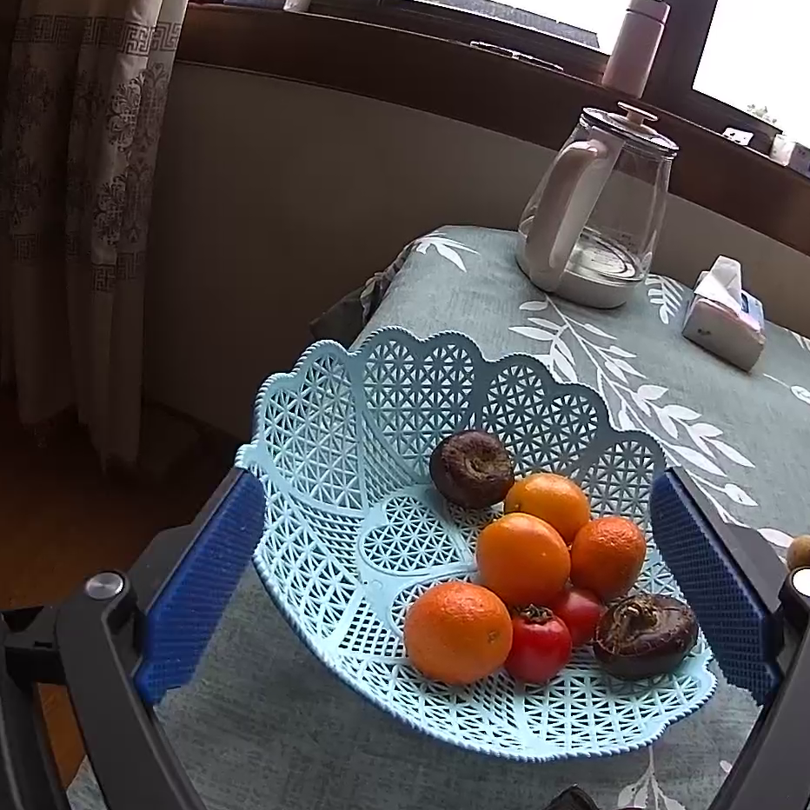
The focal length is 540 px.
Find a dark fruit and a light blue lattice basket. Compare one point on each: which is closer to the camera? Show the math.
Dark fruit: at (470, 465), depth ≈ 25.2 cm
Light blue lattice basket: at (360, 535), depth ≈ 22.1 cm
Compare the depths: 22.1 < 25.2
Closer to the camera: light blue lattice basket
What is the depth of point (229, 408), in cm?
105.4
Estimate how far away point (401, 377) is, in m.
0.27
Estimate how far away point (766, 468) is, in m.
0.37
